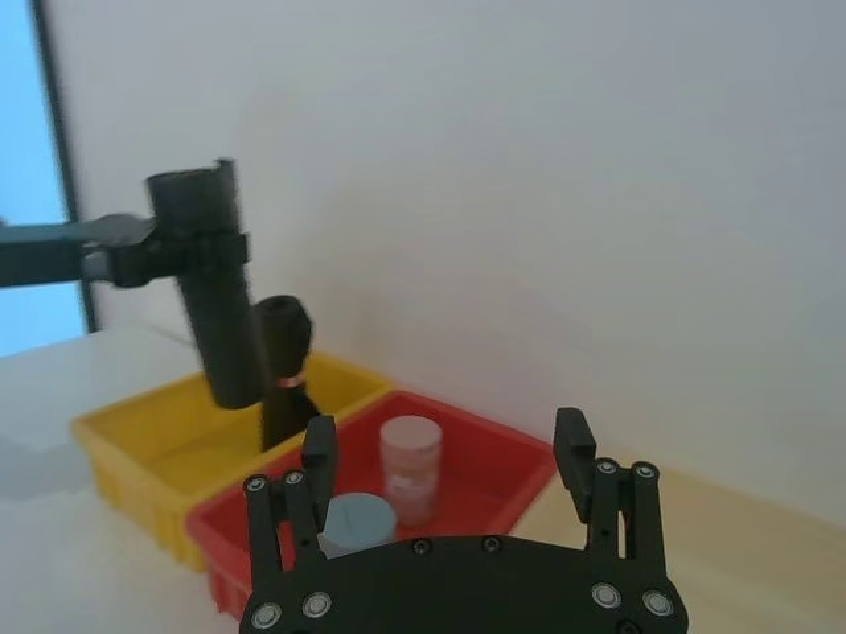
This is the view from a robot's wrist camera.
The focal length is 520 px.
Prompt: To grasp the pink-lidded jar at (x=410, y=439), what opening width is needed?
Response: 4.3 centimetres

